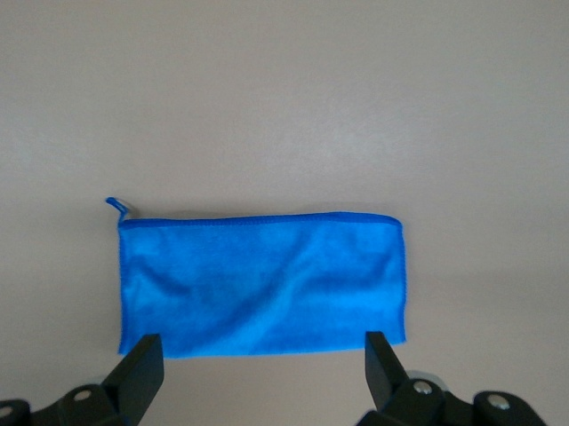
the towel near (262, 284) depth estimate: 35.3cm
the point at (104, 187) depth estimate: 34.5cm
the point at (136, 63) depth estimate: 33.3cm
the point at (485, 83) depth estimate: 33.7cm
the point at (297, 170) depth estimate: 34.5cm
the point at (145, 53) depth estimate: 33.2cm
